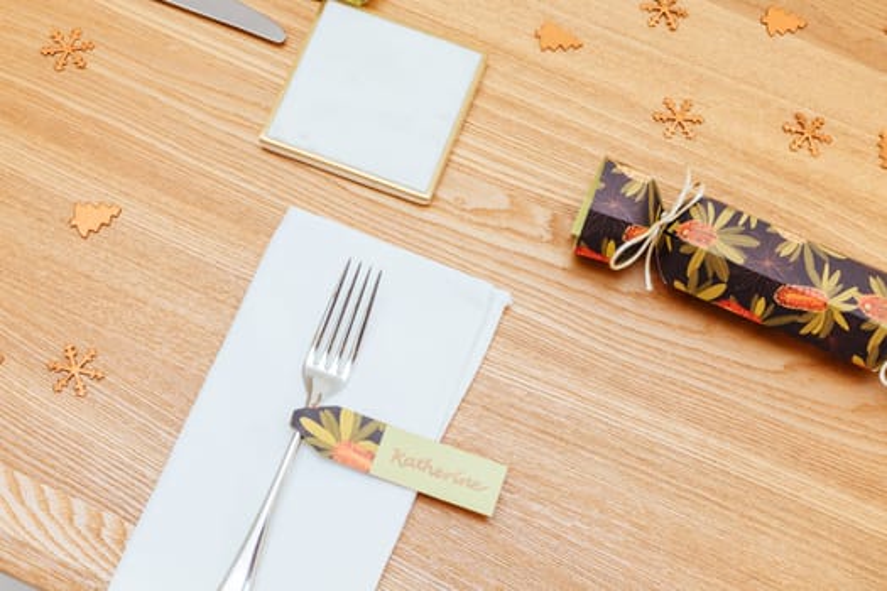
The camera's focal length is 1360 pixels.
Question: What does the fork tines seen at 345,318 measure across?
[1] 5 cm
[2] 2 cm
Answer: [2] 2 cm

Question: how big is the green name card seen at 402,458 lengthwise
[1] 11 cm
[2] 16 cm
Answer: [1] 11 cm

Question: From where this photo was taken, how far away is the green name card seen at 402,458?
[1] 115 cm
[2] 67 cm
Answer: [2] 67 cm

Question: The fork tines seen at 345,318 — real length?
[1] 5 cm
[2] 2 cm
[3] 3 cm
Answer: [1] 5 cm

